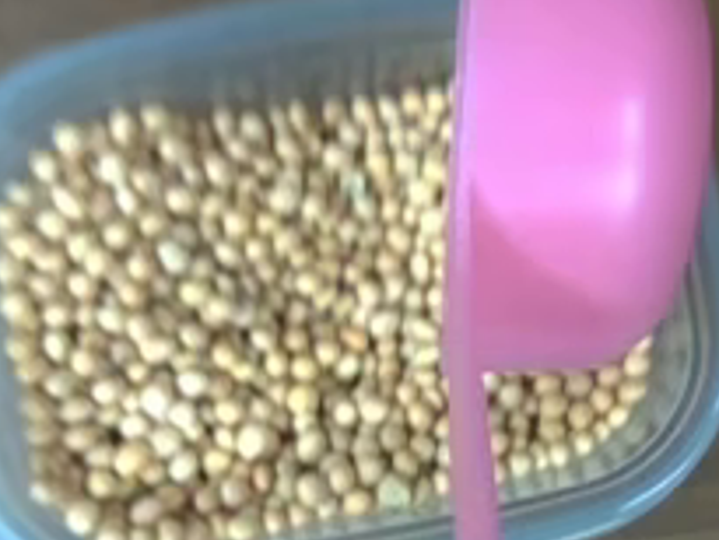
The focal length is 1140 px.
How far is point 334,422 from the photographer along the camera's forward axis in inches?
10.24

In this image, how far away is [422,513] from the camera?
0.782ft

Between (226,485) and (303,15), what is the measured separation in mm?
101

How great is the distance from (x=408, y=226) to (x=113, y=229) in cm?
6.6

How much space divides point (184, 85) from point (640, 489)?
0.416ft

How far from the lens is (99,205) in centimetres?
25.7

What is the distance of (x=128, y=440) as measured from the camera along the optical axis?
255mm

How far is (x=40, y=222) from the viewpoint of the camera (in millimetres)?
250

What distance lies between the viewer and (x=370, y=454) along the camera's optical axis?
0.25 meters

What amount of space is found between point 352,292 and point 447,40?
2.46 inches

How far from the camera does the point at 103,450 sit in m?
0.25

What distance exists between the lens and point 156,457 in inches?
9.95

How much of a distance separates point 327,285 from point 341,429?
0.03 meters

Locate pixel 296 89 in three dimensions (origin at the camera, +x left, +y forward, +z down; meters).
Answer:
(0.013, 0.260, -0.040)

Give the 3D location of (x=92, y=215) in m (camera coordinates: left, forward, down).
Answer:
(0.056, 0.256, -0.011)

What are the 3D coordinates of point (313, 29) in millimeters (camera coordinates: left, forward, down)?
(8, 237, -48)

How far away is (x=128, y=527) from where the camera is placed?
9.43 inches

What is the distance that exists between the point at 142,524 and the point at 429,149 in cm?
10.6
